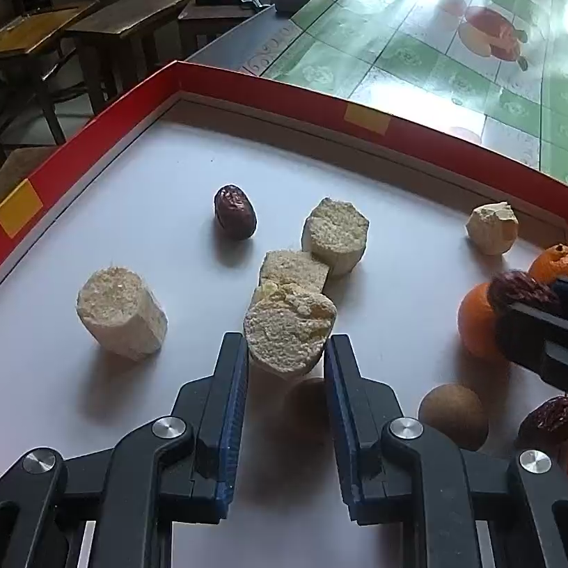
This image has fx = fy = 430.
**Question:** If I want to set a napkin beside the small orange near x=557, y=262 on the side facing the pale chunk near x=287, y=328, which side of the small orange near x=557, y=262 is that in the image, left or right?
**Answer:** left

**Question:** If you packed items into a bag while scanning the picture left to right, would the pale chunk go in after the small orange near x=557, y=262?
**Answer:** no

